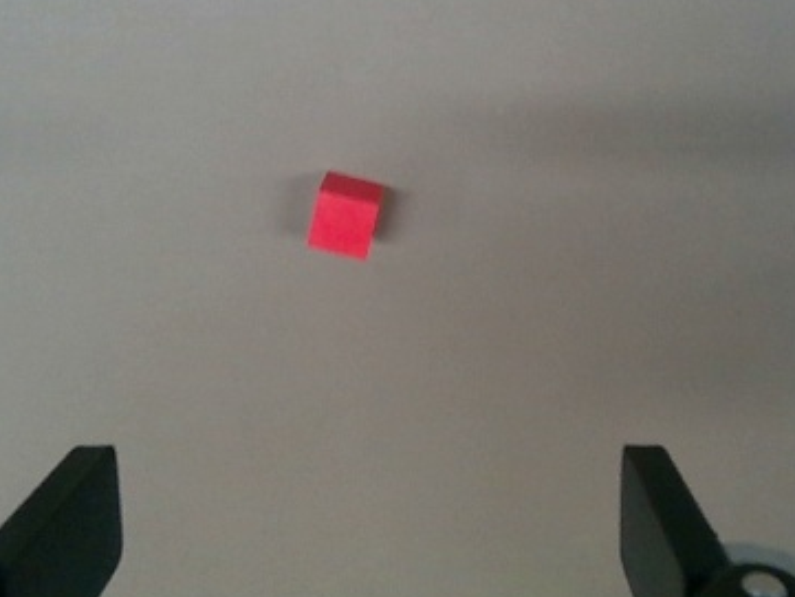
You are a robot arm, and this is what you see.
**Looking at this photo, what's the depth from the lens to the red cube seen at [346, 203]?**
46.9 cm.

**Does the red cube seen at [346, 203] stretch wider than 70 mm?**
No.

